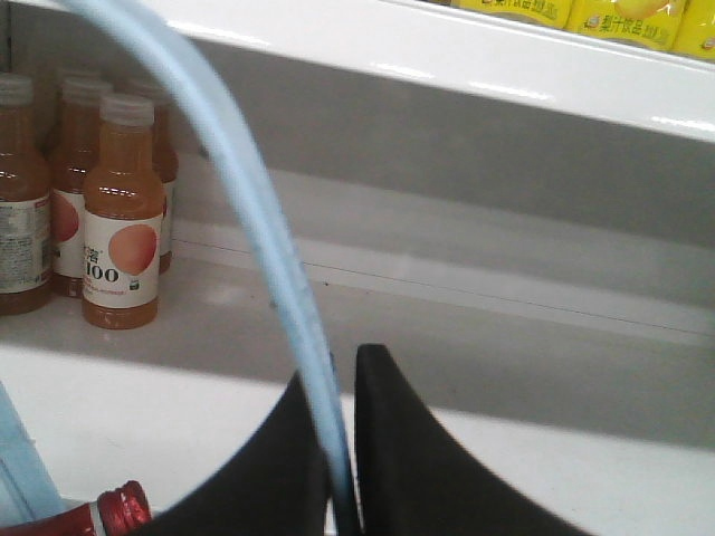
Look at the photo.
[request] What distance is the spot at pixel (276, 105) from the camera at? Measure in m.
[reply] about 0.576 m
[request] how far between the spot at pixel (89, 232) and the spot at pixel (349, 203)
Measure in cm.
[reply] about 28.3 cm
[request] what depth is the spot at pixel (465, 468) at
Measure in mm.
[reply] about 73 mm
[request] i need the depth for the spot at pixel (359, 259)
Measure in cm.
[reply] about 66.5 cm
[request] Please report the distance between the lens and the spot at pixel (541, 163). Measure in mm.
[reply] about 606 mm
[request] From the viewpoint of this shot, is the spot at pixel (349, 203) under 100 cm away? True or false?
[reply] true
